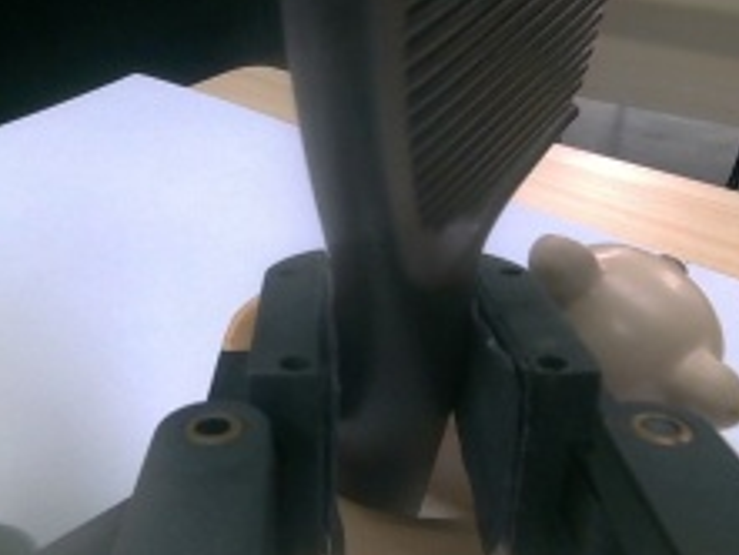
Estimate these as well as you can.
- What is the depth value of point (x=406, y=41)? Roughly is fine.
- Somewhere near 0.06 metres.
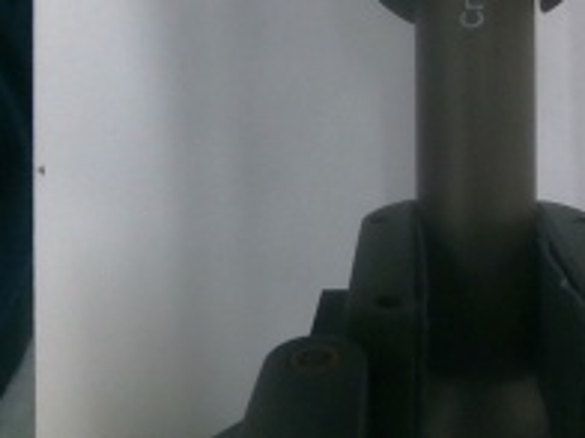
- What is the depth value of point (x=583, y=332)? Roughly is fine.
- Somewhere near 0.07 metres.
